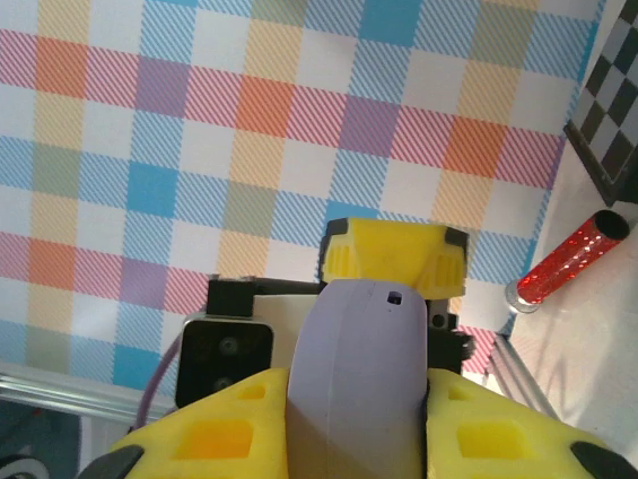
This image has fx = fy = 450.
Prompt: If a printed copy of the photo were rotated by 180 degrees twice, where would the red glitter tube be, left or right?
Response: Right

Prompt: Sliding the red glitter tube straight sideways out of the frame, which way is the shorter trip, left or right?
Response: Right

